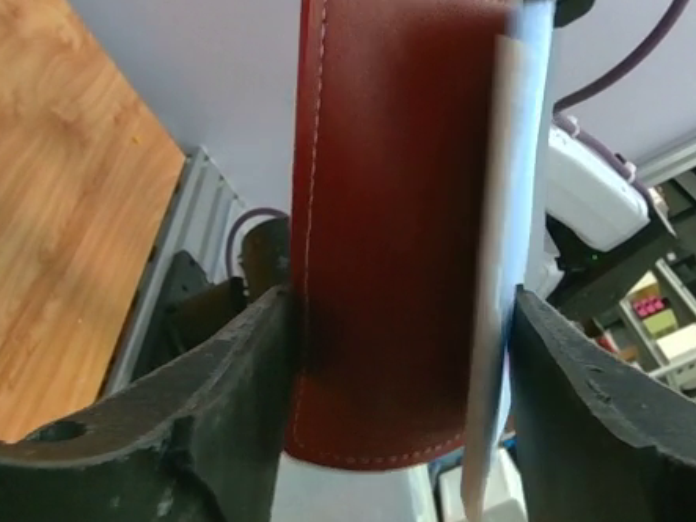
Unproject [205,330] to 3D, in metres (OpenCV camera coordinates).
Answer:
(-0.105, 0.051, 0.521)

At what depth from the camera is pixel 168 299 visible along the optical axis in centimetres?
56.1

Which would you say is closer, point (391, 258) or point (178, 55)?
point (391, 258)

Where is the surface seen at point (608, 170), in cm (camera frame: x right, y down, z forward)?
(20.5, -7.1, 51.2)

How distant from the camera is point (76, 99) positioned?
586 mm

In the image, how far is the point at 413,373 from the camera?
145 mm

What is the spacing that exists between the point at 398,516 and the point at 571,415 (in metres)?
0.802

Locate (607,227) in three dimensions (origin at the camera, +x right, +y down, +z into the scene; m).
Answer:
(0.208, -0.027, 0.526)

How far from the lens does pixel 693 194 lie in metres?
4.882

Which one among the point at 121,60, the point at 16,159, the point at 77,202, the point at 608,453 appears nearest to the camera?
the point at 608,453

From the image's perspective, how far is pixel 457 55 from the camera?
126mm

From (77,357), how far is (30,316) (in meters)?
0.040

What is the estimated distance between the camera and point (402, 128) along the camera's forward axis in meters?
0.130

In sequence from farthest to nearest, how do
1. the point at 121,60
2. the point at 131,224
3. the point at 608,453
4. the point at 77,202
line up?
the point at 121,60 > the point at 131,224 > the point at 77,202 > the point at 608,453

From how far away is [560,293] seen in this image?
22.89 inches

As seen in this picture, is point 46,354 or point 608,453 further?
point 46,354

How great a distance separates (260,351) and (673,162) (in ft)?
2.754

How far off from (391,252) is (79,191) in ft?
1.478

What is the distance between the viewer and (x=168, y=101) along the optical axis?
0.766 metres

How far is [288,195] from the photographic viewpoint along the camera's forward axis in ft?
2.858

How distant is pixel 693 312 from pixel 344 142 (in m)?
4.854

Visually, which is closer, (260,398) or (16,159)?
(260,398)

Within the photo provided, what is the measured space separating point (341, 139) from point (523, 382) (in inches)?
2.26
